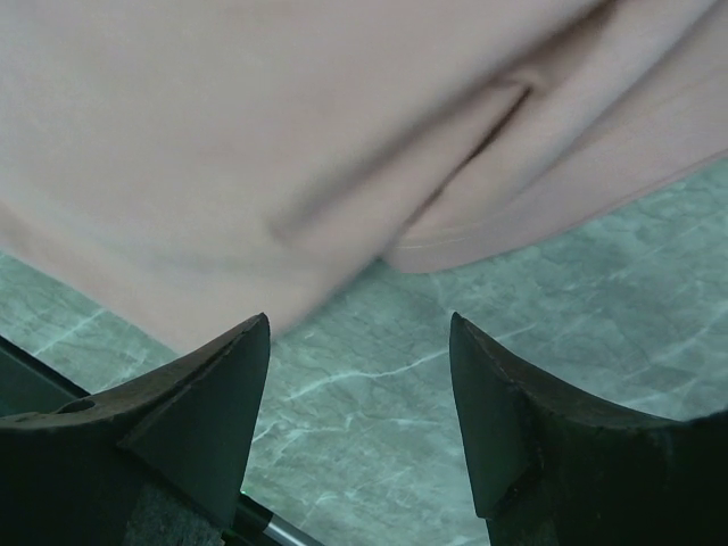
Who is nearer to the camera, point (432, 35) or point (115, 408)?
Answer: point (115, 408)
Who is nearer to the camera, point (378, 173) or point (479, 522)?
Answer: point (479, 522)
Find the depth of point (262, 68). Report lengths in inches. Leave out the unit.
Answer: 7.0
camera to point (519, 192) distance pls
Report lengths in inches. Leave out the unit.
Answer: 7.1
From this vantage point, how far off is point (540, 218)? Report lengths in inches. Leave out the unit.
Answer: 7.2
